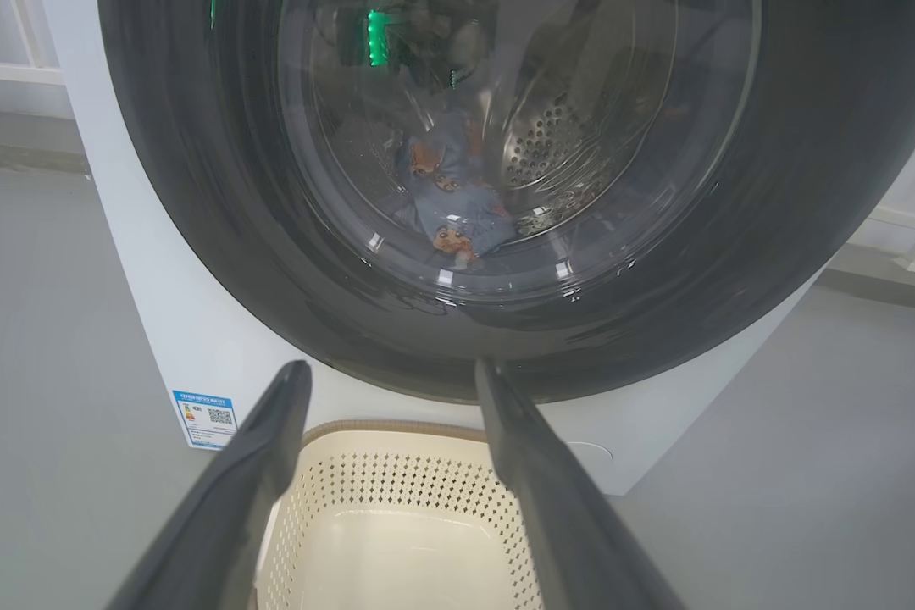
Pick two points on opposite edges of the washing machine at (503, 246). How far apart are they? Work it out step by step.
True span ≈ 53.1 cm
Edge pixels: (116, 246), (839, 246)
Span in the image = 839 − 116 = 723 px
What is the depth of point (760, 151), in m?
0.247
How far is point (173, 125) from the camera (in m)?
0.244
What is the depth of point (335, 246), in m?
0.321
